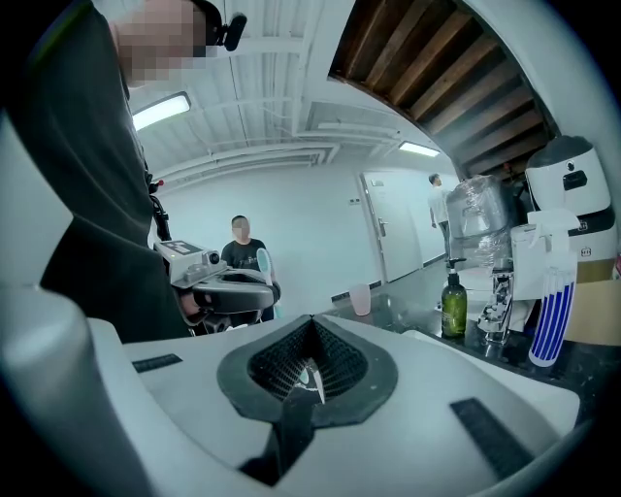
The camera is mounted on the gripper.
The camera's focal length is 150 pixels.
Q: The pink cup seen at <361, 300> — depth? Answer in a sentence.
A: Looking through the camera, the pink cup seen at <361, 300> is about 0.50 m away.
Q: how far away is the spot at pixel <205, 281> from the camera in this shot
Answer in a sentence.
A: The camera's distance to the spot at pixel <205, 281> comes out to 0.17 m.
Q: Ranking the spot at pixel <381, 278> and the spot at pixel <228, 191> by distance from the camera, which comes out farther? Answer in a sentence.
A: Out of the spot at pixel <381, 278> and the spot at pixel <228, 191>, the one further from the camera is the spot at pixel <381, 278>.
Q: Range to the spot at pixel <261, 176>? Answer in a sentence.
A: The image puts the spot at pixel <261, 176> at a depth of 2.12 m.
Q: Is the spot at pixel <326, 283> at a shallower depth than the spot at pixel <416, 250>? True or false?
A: True
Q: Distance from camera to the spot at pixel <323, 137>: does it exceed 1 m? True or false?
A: True
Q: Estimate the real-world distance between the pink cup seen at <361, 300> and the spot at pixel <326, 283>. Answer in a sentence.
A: distance from the pink cup seen at <361, 300> to the spot at pixel <326, 283> is roughly 1.72 m
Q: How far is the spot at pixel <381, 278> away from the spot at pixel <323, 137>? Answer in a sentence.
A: Between the spot at pixel <381, 278> and the spot at pixel <323, 137>, the distance is 2.46 m.
